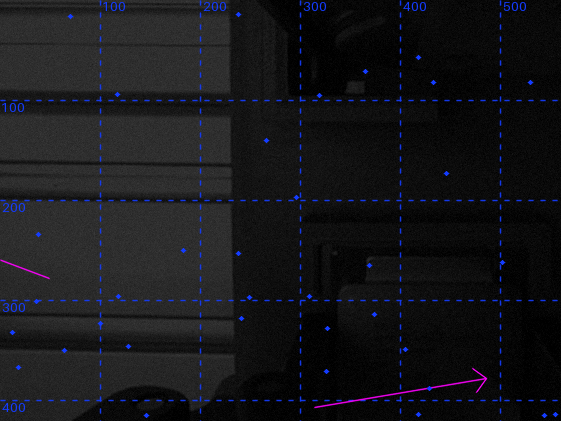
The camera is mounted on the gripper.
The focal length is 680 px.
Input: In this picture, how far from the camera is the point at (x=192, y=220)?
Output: 179 mm or so.
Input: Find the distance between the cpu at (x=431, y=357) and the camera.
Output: About 152 mm from the camera.
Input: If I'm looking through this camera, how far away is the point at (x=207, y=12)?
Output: It's 170 mm away.
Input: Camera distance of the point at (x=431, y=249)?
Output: It's about 154 mm away.
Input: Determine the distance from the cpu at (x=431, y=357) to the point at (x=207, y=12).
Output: Looks like 99 mm.
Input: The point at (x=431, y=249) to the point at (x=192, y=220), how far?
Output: Around 62 mm.
